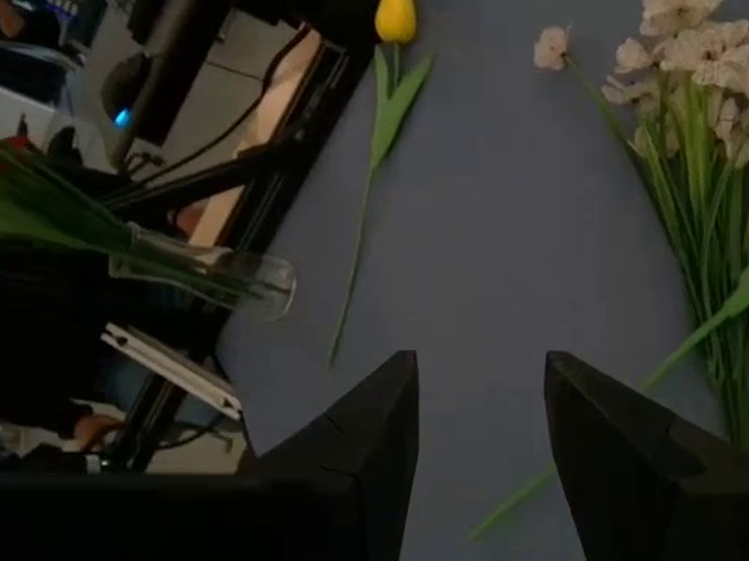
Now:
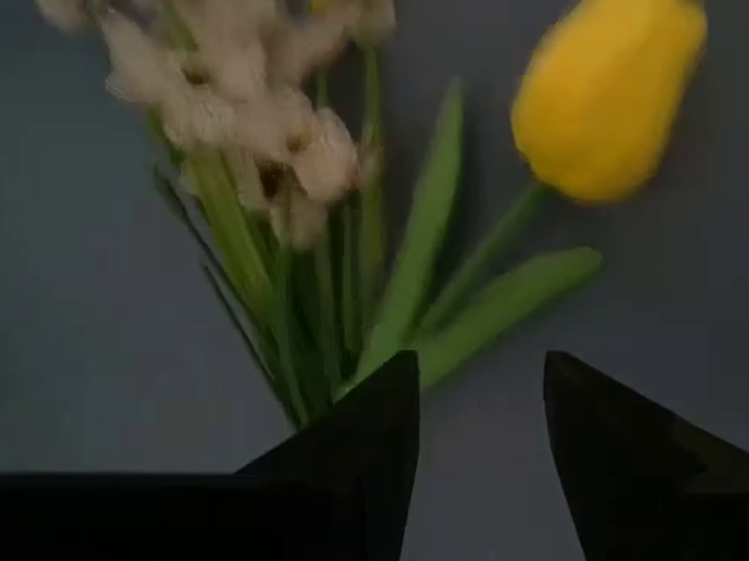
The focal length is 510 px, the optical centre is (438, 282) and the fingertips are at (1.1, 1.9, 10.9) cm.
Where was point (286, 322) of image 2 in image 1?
[712, 223]
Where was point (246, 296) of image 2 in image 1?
[693, 194]
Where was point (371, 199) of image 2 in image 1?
out of view
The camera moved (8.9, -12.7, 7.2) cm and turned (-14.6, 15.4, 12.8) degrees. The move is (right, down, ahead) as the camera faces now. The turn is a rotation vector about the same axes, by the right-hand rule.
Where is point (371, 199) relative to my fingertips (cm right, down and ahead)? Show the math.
Same point in image 1: out of view, so can't triangulate
Estimated depth ~ 14.9 cm
Right of the camera = (x - centre x) * depth / focal length = (371 - 438) * 14.9 / 510 = -2.0 cm
Down from the camera = (y - centre y) * depth / focal length = (199 - 282) * 14.9 / 510 = -2.4 cm
Offset = (right, down, depth) - fingertips = (-2.0, -2.4, 14.9) - (1.1, 1.9, 10.9) = (-3.1, -4.3, 4.0) cm
Would closing now pinch that exact spot? no
